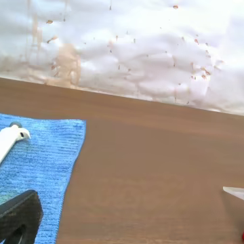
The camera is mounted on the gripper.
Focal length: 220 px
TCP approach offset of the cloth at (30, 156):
202mm
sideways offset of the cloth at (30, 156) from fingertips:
left: 187mm
